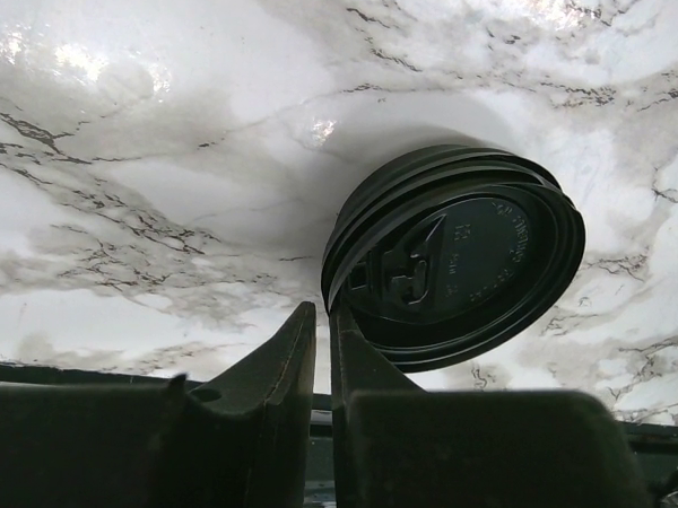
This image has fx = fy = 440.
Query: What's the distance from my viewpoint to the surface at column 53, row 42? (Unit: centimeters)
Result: 11.8 centimeters
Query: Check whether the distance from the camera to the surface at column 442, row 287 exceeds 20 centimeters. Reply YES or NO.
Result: NO
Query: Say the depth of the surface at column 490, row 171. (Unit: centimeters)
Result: 13.4 centimeters
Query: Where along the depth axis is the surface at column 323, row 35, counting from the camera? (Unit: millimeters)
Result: 130 millimeters
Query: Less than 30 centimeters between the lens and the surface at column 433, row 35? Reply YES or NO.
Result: YES
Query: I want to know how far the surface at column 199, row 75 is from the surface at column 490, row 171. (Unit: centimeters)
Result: 9.1 centimeters
